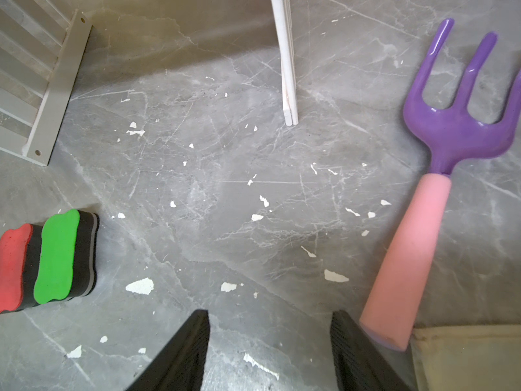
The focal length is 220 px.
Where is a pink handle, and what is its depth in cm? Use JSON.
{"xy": [388, 316], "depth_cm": 12.4}
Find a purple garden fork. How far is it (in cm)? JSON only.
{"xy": [457, 137], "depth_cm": 15.2}
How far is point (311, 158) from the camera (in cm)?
18.3
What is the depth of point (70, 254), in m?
0.184
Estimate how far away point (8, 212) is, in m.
0.244
